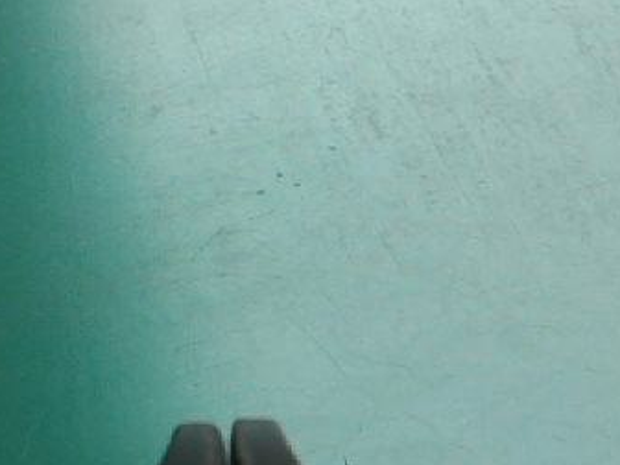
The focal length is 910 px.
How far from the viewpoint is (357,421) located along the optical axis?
0.32 meters

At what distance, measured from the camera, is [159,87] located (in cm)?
43.2

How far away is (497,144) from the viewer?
415 mm

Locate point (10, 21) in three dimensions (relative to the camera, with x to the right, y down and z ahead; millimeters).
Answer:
(-154, -109, 460)

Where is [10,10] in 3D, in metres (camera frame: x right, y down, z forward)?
(-0.156, -0.116, 0.466)

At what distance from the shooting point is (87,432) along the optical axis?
1.019 ft

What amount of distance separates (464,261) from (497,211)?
32 millimetres

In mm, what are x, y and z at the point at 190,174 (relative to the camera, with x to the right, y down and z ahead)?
(-52, -25, 395)

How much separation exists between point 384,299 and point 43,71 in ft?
0.67

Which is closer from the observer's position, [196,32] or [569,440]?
[569,440]

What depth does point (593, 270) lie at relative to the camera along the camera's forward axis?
37.1 centimetres

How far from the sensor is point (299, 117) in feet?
1.39

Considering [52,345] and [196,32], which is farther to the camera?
[196,32]

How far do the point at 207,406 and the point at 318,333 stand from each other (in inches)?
2.03

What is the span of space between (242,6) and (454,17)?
0.11 meters

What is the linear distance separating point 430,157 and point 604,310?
9.8cm

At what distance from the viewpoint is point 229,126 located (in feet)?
1.36

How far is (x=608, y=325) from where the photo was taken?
0.35 metres

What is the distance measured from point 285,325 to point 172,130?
11.9cm

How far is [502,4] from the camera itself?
484 mm
